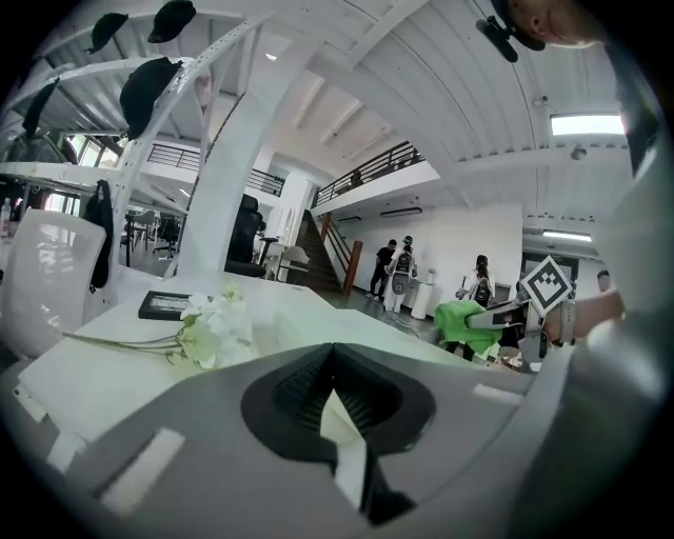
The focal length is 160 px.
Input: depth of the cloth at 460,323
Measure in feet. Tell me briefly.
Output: 0.8 feet or so.
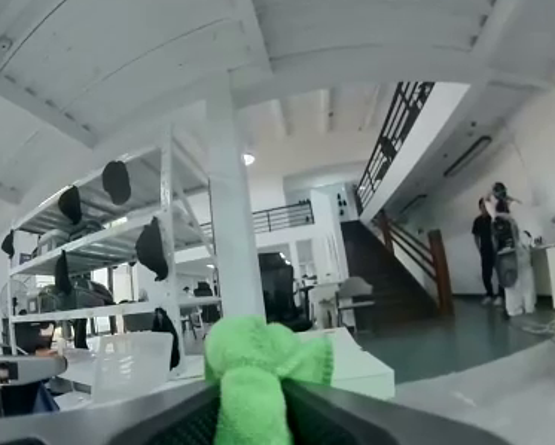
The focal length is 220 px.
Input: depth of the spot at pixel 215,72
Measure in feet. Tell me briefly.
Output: 5.8 feet or so.
